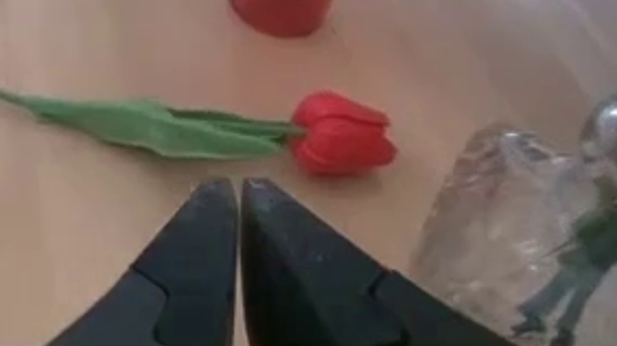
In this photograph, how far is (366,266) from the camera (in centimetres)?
8.1

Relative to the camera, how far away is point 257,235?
94 mm

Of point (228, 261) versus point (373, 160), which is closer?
point (228, 261)

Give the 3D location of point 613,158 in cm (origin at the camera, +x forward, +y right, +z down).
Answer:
(17.4, 6.6, -0.4)

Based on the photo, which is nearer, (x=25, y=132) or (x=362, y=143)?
(x=25, y=132)

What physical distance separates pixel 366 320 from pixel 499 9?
386 millimetres

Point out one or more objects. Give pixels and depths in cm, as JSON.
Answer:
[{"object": "red tulip", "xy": [344, 136], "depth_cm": 29.7}]

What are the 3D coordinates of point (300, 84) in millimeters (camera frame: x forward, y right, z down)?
(340, -5, -42)

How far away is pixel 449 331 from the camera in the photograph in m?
0.068

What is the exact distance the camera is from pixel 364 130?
30.2 centimetres

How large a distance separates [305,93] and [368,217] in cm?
6.9

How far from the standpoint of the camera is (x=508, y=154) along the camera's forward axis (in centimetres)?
21.4

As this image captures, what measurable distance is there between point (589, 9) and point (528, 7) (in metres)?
0.042

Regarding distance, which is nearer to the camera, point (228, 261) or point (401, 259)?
point (228, 261)

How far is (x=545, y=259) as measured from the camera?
19.3cm

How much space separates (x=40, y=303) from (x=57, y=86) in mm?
101

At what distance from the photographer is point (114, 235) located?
26.2 cm

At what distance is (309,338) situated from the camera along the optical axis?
0.251 ft
